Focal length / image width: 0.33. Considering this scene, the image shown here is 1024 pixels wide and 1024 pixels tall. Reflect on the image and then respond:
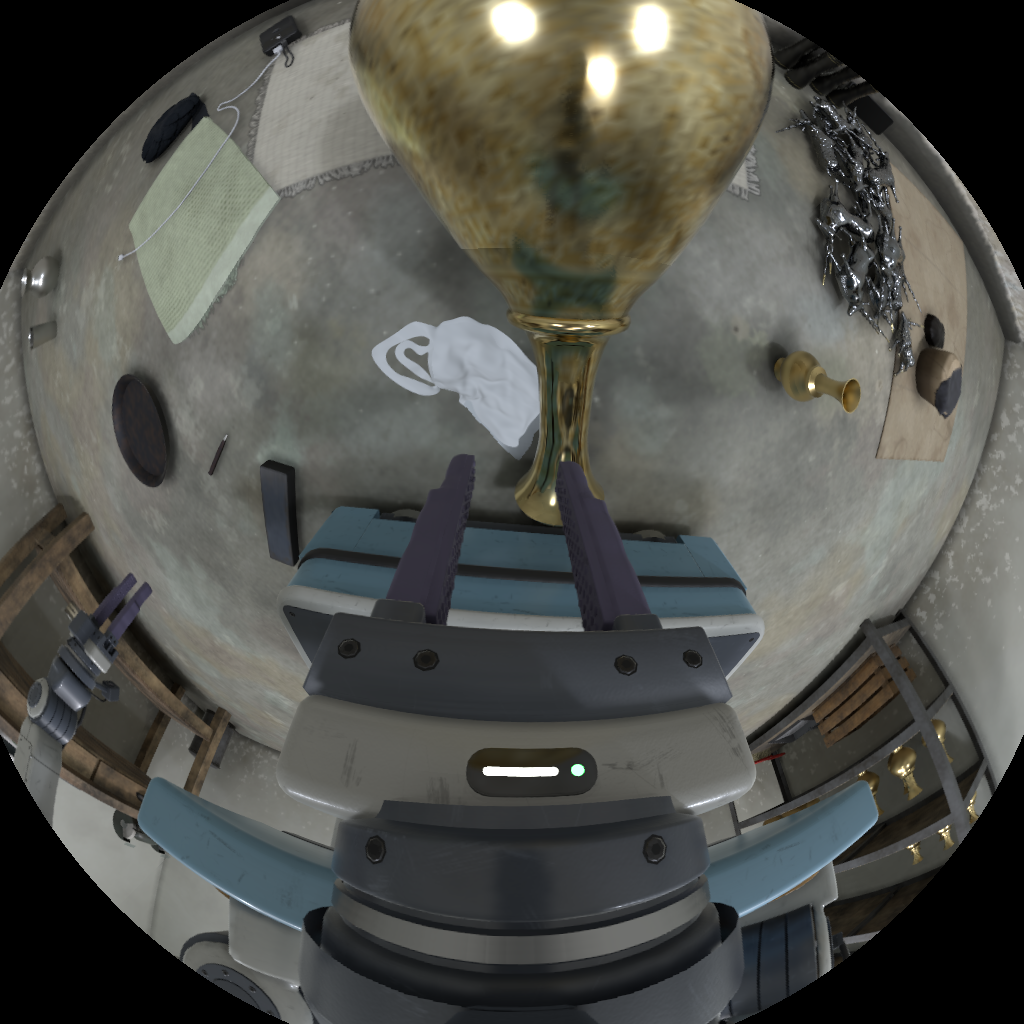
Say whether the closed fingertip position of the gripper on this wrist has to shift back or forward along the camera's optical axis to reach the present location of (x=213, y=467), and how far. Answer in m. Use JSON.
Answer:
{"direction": "forward", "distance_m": 0.254}

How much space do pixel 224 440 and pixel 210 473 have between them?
0.288 ft

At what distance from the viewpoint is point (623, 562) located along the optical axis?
3.87 inches

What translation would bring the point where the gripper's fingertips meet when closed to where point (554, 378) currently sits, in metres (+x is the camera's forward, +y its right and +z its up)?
(0.103, 0.034, 0.094)

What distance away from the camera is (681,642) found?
0.061 metres

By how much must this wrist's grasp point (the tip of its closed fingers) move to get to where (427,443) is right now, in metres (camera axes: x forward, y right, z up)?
(0.251, -0.111, 0.069)

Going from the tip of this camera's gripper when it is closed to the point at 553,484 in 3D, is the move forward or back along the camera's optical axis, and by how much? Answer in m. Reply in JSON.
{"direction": "forward", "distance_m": 0.180}

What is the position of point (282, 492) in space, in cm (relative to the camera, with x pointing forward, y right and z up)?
(42.5, -34.6, 2.9)

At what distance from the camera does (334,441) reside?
0.415 m

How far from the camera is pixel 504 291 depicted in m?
0.213

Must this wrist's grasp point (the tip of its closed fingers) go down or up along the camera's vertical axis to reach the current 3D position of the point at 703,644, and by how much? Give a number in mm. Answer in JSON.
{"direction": "down", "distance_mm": 48}

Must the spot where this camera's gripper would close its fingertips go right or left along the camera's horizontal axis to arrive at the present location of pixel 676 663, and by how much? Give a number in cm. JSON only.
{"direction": "right", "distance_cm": 3.0}

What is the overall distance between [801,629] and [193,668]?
2375mm

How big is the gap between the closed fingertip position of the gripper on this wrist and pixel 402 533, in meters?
0.256

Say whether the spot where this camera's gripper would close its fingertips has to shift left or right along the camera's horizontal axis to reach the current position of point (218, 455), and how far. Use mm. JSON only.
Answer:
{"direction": "left", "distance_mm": 498}

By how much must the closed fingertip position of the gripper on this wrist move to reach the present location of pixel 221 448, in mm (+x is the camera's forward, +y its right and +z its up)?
(238, -484, 86)

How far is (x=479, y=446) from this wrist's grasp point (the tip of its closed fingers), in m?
0.265

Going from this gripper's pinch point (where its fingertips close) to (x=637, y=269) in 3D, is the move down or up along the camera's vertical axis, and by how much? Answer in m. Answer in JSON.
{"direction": "up", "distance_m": 0.134}

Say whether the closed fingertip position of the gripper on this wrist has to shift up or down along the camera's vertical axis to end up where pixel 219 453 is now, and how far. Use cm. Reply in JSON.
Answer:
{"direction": "up", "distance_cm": 7.9}
